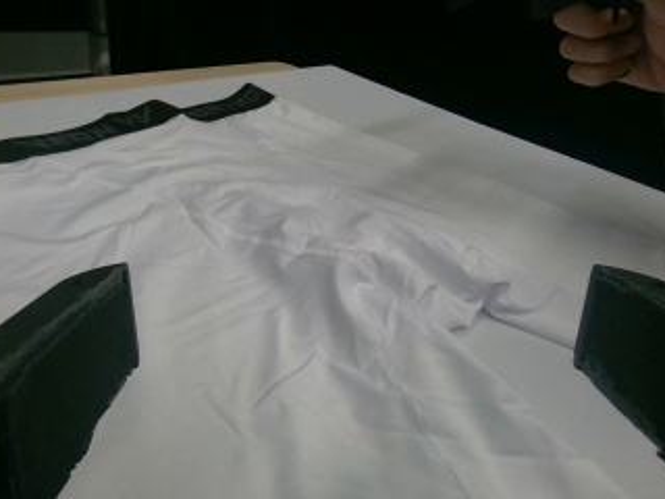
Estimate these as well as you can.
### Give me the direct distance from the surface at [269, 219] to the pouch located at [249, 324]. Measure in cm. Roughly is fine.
I don't see the pouch anywhere in the frame.

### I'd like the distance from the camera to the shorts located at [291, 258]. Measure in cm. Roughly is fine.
Roughly 25cm.

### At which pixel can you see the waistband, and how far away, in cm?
[65, 136], 33cm

